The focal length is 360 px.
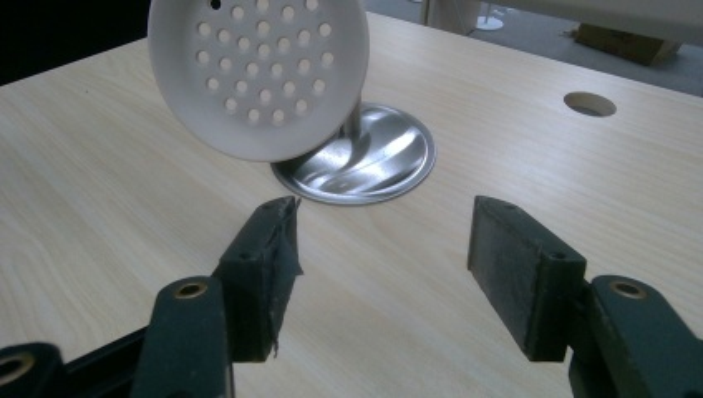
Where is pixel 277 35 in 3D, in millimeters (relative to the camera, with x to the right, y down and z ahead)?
(-34, -76, 167)

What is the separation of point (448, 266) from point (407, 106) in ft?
0.628

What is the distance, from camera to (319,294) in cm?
22.5

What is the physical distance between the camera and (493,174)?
29.7 centimetres

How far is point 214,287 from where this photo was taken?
66mm

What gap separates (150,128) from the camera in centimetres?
35.1

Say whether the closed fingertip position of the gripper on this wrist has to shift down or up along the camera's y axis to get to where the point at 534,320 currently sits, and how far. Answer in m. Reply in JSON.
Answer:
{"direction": "down", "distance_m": 0.018}

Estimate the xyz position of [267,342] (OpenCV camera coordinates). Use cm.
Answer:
(-1.7, 2.9, 7.3)

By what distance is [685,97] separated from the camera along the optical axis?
14.84 inches

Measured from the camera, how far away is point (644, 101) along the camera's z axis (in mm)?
371

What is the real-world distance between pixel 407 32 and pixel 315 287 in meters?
0.412

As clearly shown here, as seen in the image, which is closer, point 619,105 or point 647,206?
point 647,206

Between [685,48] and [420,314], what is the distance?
8.091 feet

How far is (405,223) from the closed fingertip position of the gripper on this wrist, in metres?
0.154

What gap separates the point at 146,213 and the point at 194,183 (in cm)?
4.3

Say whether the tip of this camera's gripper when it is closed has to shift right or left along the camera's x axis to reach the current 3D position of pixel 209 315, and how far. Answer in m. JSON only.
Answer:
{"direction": "left", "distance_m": 0.032}

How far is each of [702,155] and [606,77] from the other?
14.2 centimetres

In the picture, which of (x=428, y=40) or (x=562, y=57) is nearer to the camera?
(x=428, y=40)

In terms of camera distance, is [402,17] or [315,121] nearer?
[315,121]

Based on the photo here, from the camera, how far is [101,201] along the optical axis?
28.4 centimetres

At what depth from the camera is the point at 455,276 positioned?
232 millimetres

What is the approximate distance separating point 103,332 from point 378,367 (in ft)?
0.529

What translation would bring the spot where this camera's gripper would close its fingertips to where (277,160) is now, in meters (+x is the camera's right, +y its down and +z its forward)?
(-0.044, -0.025, 0.062)

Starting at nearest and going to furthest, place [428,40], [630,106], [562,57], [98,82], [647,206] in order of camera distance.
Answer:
[647,206] → [630,106] → [98,82] → [428,40] → [562,57]

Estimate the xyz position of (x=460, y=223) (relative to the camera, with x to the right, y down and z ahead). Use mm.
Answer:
(79, 18, 262)

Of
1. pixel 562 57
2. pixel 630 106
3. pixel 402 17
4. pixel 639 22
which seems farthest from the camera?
pixel 402 17

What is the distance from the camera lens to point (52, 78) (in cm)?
42.6
